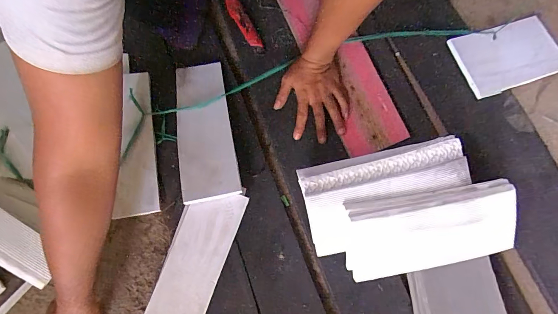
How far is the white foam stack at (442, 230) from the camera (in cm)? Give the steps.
Edges: (348, 244), (516, 214)
Physical size ≈ 28.9 cm
Size in the image = √((516 - 348)² + (244 - 214)²) = 171 px
Focal length ≈ 320 px
Depth = focal length · physical size / size in the image = 320 · 28.9 / 171 = 54.1 cm
